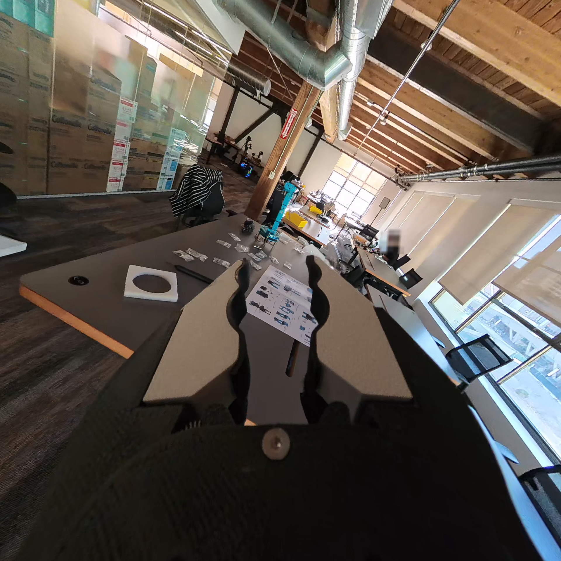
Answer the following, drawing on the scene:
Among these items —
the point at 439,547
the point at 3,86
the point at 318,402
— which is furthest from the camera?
the point at 3,86

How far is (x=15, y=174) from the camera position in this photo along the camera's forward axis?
213.6cm

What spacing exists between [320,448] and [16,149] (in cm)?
327.0

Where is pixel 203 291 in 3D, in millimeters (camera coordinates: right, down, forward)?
(-34, 5, 104)

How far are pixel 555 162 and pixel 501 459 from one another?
3.774m

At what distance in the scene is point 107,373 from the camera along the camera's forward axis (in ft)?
4.504

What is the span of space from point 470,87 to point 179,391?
15.534 ft

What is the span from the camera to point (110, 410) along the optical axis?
0.060 meters

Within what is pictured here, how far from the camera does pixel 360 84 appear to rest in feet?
15.158

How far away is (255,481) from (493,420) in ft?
13.305

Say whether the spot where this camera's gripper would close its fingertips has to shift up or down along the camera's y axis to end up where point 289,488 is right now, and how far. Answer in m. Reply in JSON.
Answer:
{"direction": "down", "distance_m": 0.052}

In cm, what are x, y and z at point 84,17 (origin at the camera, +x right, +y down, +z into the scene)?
(-166.2, -223.4, 199.6)

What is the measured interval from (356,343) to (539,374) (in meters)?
4.351

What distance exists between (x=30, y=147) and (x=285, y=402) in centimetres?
314.7

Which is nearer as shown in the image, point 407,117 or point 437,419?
point 437,419

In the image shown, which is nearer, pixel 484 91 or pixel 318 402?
pixel 318 402

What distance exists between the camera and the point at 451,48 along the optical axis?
2.883 metres

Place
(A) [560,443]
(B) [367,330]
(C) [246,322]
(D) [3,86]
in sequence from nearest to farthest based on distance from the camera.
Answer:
1. (B) [367,330]
2. (C) [246,322]
3. (D) [3,86]
4. (A) [560,443]

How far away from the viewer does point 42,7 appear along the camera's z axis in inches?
68.92

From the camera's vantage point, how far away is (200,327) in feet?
0.279

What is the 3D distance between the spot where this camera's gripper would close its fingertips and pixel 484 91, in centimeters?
469.0

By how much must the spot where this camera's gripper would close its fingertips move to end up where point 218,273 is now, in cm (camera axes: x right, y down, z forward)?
(-21.3, -1.0, 66.8)

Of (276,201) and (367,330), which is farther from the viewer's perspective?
(276,201)

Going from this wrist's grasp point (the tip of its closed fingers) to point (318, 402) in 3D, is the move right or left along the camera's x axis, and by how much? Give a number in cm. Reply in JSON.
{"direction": "right", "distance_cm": 9.4}

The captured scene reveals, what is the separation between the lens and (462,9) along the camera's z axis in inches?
85.59

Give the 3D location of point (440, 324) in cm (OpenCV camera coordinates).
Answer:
(309.1, 84.6, 455.6)

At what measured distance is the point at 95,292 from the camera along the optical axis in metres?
0.520
